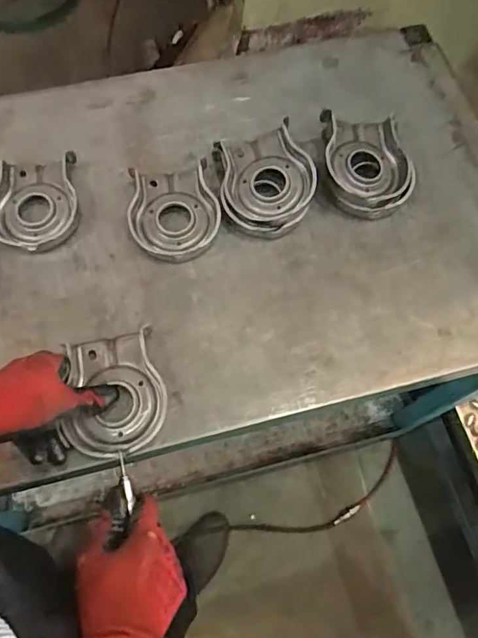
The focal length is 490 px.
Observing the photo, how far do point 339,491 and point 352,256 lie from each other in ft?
2.567

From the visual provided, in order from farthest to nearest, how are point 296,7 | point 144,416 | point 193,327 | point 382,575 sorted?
1. point 382,575
2. point 296,7
3. point 193,327
4. point 144,416

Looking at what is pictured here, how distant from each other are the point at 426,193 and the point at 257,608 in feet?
3.067

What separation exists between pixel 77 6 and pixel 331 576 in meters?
2.204

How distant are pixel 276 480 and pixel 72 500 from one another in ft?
1.539

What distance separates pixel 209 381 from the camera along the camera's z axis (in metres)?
0.511

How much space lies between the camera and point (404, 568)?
112.1 centimetres

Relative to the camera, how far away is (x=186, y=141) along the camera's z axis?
0.632 metres

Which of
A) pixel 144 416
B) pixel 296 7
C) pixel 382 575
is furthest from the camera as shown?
pixel 382 575

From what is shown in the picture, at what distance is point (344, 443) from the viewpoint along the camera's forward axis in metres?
1.066

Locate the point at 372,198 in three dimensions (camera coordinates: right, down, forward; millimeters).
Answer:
(156, -141, 569)

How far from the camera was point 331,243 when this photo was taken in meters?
0.574

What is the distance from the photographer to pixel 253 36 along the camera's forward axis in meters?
0.751

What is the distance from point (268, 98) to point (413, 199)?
0.242 m

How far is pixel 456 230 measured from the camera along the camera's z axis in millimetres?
582

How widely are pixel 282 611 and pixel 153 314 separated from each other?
2.780 ft

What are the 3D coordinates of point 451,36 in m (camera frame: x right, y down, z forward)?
(0.358, -0.475, 0.818)

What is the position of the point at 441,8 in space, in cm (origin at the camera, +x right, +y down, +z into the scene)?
(31.8, -48.7, 76.4)

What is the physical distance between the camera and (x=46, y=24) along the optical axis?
201.6 cm

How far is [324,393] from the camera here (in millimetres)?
502

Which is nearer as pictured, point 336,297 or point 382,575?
point 336,297

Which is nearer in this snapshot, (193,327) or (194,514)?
(193,327)
